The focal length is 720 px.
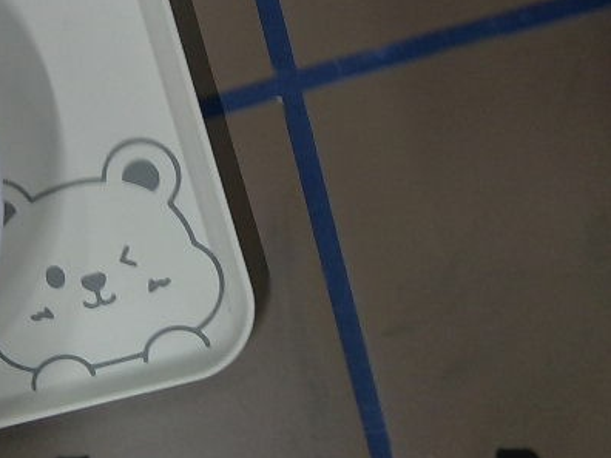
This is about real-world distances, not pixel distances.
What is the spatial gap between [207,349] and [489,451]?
0.432 ft

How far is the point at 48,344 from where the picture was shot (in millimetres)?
324

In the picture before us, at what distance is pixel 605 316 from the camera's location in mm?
317

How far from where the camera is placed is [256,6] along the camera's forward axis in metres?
0.31

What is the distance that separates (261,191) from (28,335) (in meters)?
0.13

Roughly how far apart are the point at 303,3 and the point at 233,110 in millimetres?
54

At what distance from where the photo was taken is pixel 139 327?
32.2cm

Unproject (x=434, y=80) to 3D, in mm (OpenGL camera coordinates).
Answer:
(54, 62, -308)

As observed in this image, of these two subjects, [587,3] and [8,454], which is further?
[8,454]

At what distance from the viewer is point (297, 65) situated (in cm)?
30.9

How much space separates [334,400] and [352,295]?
0.05m

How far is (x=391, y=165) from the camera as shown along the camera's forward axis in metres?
0.31

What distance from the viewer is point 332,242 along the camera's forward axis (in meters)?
0.32

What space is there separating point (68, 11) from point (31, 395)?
0.18 meters

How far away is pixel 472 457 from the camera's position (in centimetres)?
32.6

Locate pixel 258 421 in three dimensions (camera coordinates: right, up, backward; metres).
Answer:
(-0.022, -0.088, -0.328)

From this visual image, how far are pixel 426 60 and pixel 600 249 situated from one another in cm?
10.7

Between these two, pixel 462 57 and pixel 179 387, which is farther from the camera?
pixel 179 387

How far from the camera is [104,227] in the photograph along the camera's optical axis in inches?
12.50

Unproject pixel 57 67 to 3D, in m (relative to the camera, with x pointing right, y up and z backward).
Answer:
(-0.110, 0.072, -0.310)
